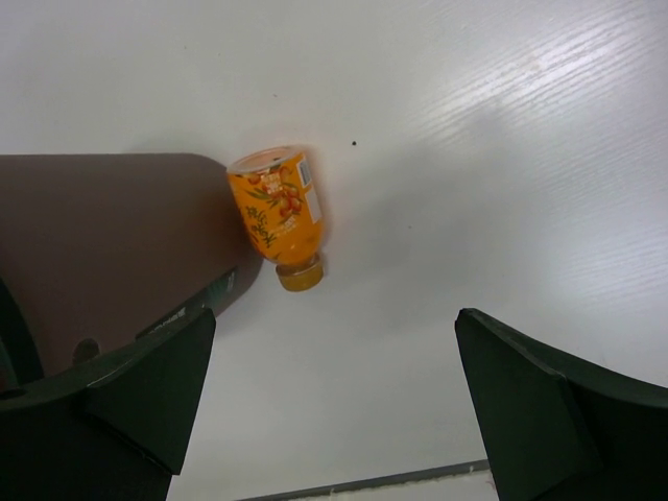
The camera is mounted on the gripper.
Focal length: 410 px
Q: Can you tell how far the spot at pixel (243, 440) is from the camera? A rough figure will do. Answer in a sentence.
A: It's about 49 cm away.
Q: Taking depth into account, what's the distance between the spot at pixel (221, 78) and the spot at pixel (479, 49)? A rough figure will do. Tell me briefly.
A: Around 22 cm, point to point.
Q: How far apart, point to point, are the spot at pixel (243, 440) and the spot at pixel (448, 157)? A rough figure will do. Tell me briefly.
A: Best guess: 40 cm.
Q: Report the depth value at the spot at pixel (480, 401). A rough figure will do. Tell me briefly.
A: 12 cm or so.
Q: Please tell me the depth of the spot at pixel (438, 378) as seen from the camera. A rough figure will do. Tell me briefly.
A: Around 39 cm.
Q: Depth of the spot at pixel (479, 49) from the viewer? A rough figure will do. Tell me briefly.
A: Roughly 30 cm from the viewpoint.
